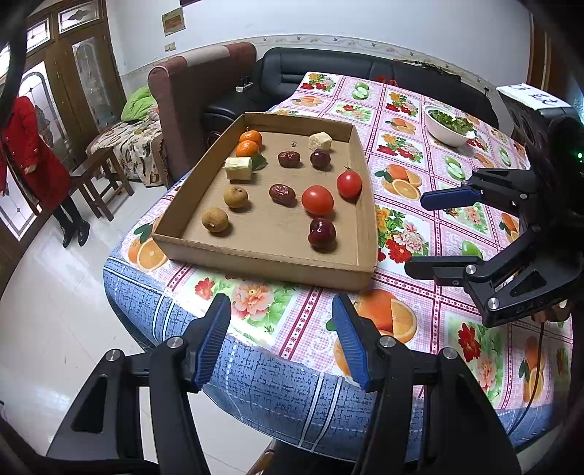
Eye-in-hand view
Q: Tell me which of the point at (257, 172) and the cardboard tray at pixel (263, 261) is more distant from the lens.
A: The point at (257, 172)
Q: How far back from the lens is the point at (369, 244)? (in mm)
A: Approximately 201 millimetres
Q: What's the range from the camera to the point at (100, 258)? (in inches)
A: Approximately 47.3 inches
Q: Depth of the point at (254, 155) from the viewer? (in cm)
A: Approximately 30.2 centimetres
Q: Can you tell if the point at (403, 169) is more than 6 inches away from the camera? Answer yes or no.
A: Yes
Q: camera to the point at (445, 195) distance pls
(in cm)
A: Approximately 15.7 centimetres
